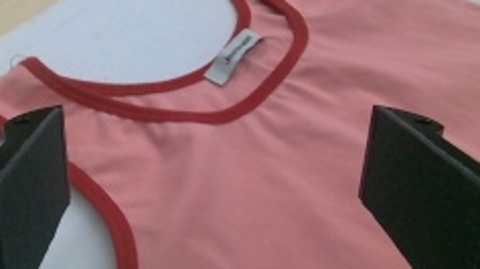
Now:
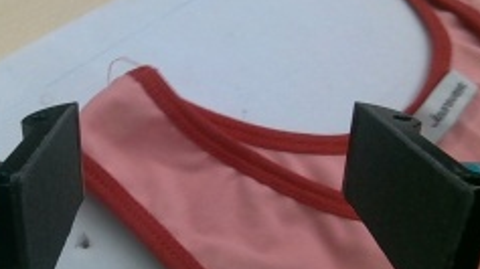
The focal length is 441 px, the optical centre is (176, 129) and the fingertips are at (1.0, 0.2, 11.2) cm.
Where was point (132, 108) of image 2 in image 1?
[21, 81]
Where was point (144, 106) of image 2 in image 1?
[29, 79]
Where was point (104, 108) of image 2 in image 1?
[3, 84]
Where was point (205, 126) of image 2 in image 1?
[75, 88]
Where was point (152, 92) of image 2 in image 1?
[34, 70]
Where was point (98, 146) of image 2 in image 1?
[1, 108]
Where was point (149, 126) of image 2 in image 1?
[34, 91]
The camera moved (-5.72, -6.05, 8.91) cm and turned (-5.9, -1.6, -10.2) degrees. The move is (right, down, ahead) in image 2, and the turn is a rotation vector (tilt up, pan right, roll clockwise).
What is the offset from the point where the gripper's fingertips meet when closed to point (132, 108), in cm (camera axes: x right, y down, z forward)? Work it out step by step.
In image 1: (21, 81)
Lens distortion: small
Without the rotation = (21, 81) rotated by (5.9, 1.6, 10.2) degrees = (47, 9)
Shift in y = 9 - 108 = -99 px
Pixels from centre = 9 - 129 = -120 px
Depth = (focal length * move down - pixels from centre * move ahead) / shift = (441 * (-6.05) - (-120) * 8.91) / (-99) = (-2668.05 - (-1069.2)) / (-99) = -1598.85 / (-99) = 16.1 cm
Right of the camera = (x - centre x) * depth / focal length = (132 - 176) * 16.1 / 441 = -1.6 cm
Down from the camera = (y - centre y) * depth / focal length = (108 - 129) * 16.1 / 441 = -0.8 cm
From the fingertips = (right, down, depth) - fingertips = (-1.6, -0.8, 16.1) - (1.0, 0.2, 11.2) = (-2.6, -1.0, 4.9) cm
Between the fingers? no
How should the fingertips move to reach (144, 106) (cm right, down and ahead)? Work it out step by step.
In image 1: (29, 79)
Lens distortion: small
Without the rotation = (29, 79) rotated by (5.9, 1.6, 10.2) degrees = (55, 8)
Shift in y = 8 - 106 = -98 px
Pixels from centre = 8 - 129 = -121 px
Depth = (focal length * move down - pixels from centre * move ahead) / shift = (441 * (-6.05) - (-121) * 8.91) / (-98) = (-2668.05 - (-1078.11)) / (-98) = -1589.94 / (-98) = 16.2 cm
Right of the camera = (x - centre x) * depth / focal length = (144 - 176) * 16.2 / 441 = -1.2 cm
Down from the camera = (y - centre y) * depth / focal length = (106 - 129) * 16.2 / 441 = -0.8 cm
From the fingertips = (right, down, depth) - fingertips = (-1.2, -0.8, 16.2) - (1.0, 0.2, 11.2) = (-2.2, -1.0, 5.0) cm
Between the fingers? no
